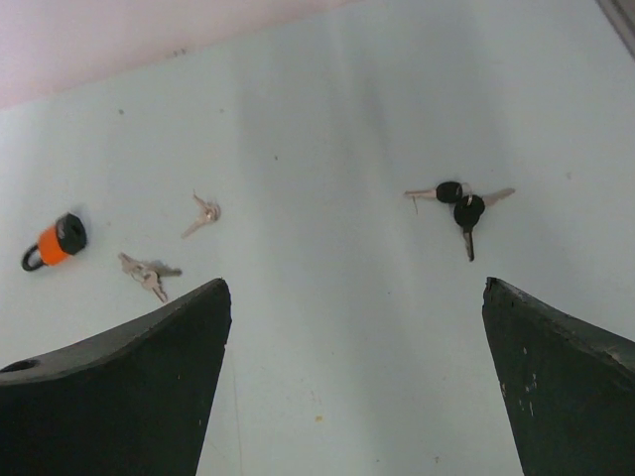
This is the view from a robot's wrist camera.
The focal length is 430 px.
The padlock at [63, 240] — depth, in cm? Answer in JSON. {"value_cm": 44.3}
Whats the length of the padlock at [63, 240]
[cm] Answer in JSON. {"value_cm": 7.6}
